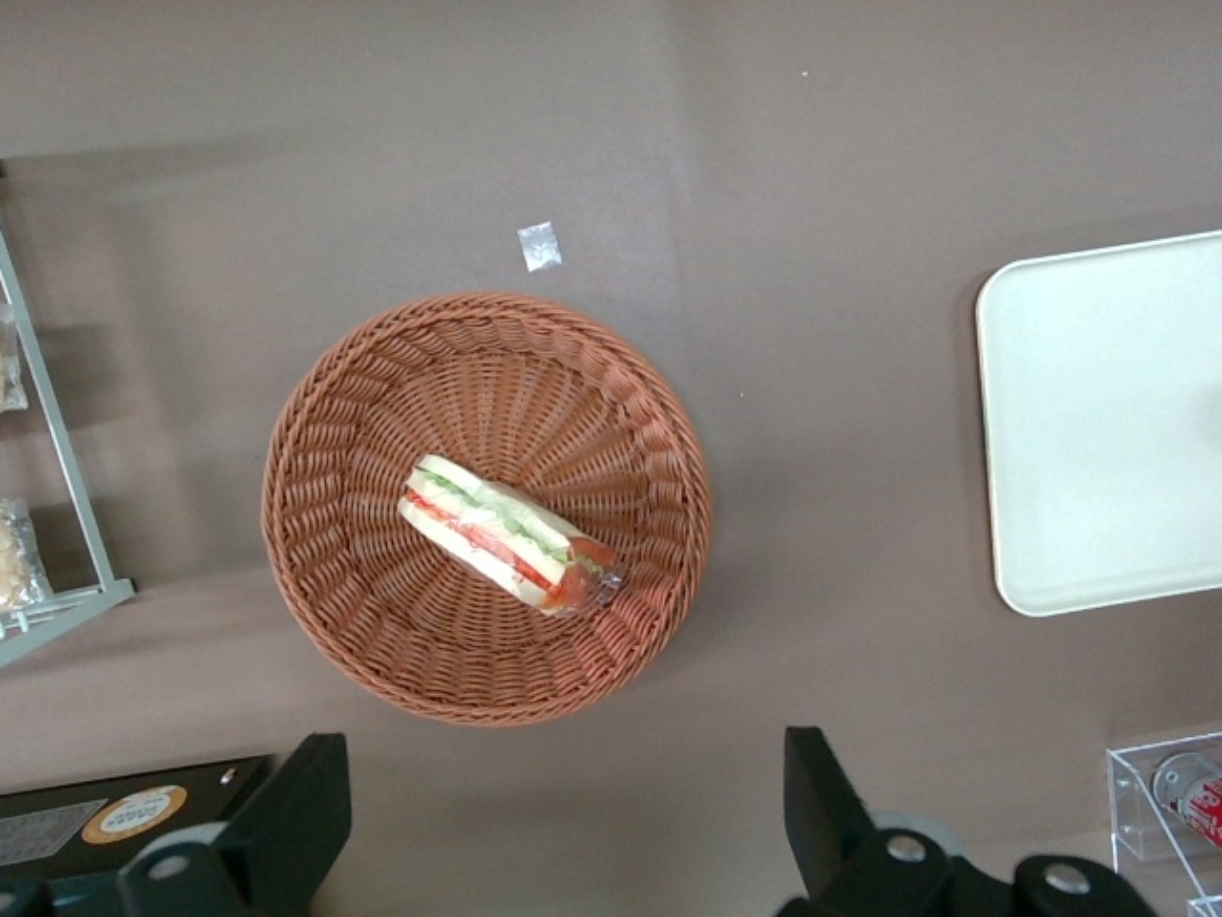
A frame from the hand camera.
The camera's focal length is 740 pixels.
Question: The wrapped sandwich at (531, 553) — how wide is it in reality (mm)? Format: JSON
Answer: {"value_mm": 52}

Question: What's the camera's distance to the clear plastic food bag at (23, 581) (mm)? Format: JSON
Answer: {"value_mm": 457}

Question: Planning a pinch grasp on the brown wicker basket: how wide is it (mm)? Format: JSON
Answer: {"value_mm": 293}

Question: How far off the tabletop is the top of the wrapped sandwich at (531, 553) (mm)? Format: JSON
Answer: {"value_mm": 124}

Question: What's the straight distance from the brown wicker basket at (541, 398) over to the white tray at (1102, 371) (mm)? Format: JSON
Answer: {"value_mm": 408}

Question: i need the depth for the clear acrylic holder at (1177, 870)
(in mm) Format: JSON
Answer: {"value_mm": 600}

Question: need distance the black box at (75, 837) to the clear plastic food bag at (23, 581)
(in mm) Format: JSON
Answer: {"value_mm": 180}

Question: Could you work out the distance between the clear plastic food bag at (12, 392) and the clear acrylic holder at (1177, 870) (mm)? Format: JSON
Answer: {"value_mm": 920}

